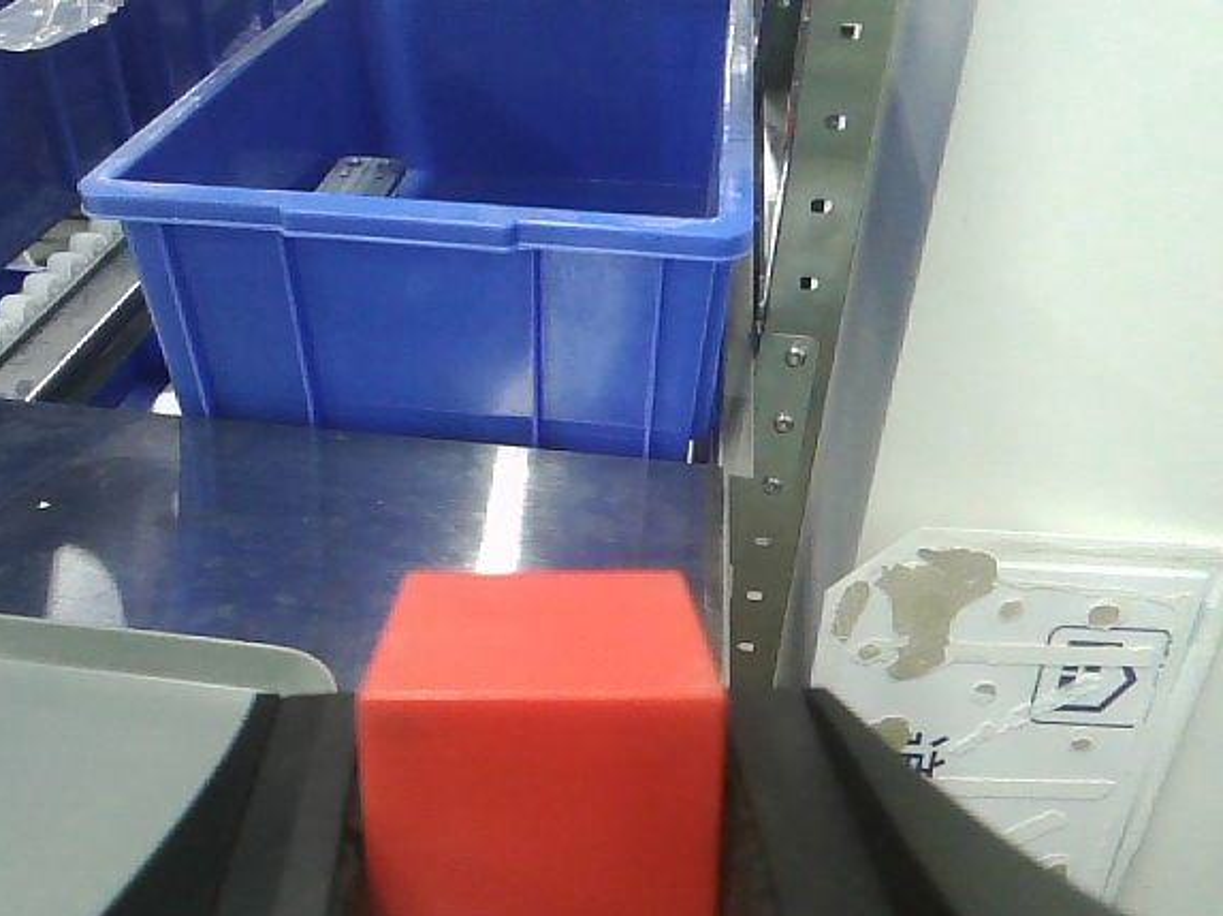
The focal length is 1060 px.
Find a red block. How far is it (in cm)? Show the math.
Location: (541, 748)
Endpoints: (361, 788), (722, 788)
Apparent size = 722 − 361 = 361 px
True size ≈ 3.3 cm
Depth = focal length × true size / apparent size = 1060 × 3.3 / 361 = 9.7 cm
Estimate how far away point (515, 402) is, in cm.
59.7
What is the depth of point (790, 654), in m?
0.926
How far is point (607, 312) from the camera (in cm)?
54.9
